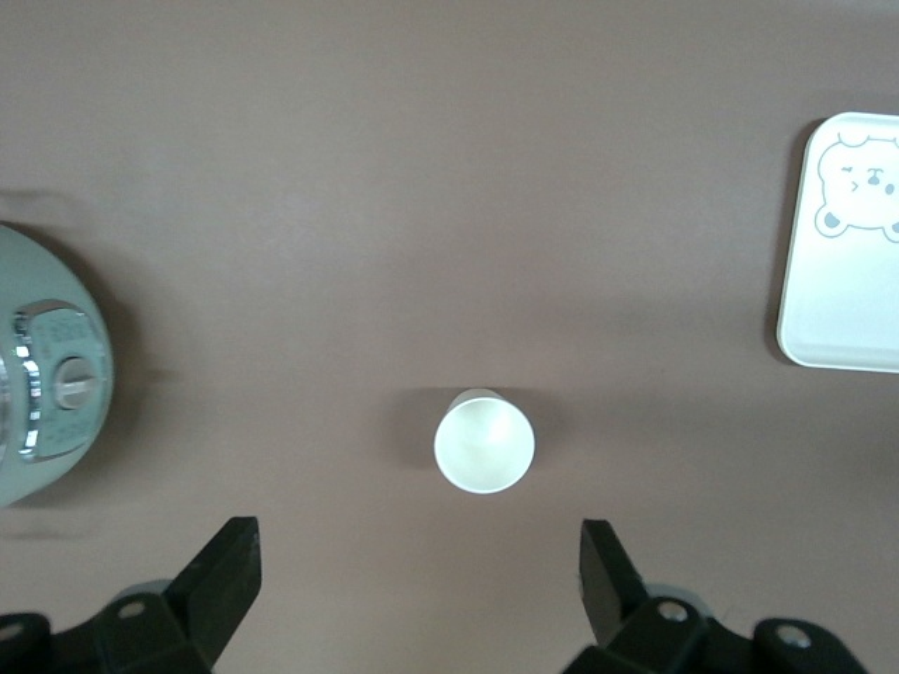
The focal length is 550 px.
Input: Please tell me the depth of the cup as seen from the camera.
A. 697 mm
B. 429 mm
Output: B
Input: Which way should the end effector shift to line up with the cup, left or right?
A. left
B. right
Output: B
